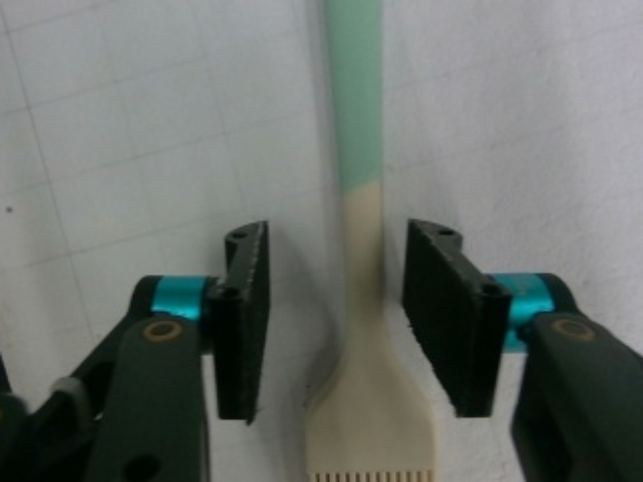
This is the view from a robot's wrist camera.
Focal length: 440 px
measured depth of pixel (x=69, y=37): 10.6 cm
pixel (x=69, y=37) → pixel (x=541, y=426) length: 13.0 cm
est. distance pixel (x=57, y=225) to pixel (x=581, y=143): 13.3 cm
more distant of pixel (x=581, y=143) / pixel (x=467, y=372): pixel (x=581, y=143)
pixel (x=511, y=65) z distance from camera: 10.8 cm
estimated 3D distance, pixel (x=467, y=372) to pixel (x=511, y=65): 7.7 cm
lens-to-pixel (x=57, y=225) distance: 10.9 cm
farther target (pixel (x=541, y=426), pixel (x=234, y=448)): pixel (x=234, y=448)
